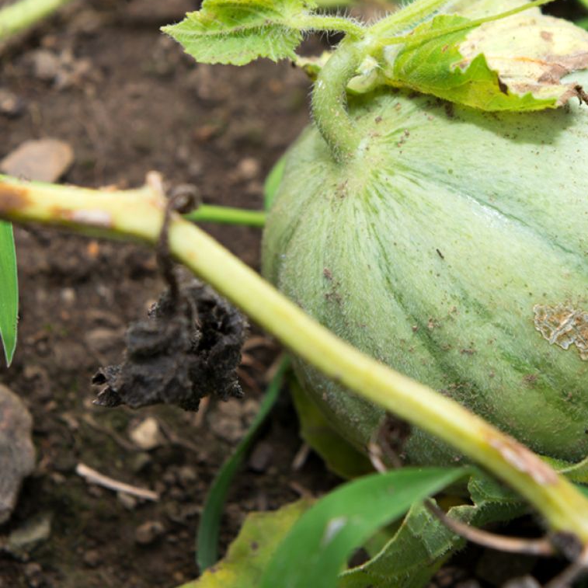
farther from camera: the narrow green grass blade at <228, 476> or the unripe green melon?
the narrow green grass blade
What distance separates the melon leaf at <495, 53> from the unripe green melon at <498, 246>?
52 millimeters
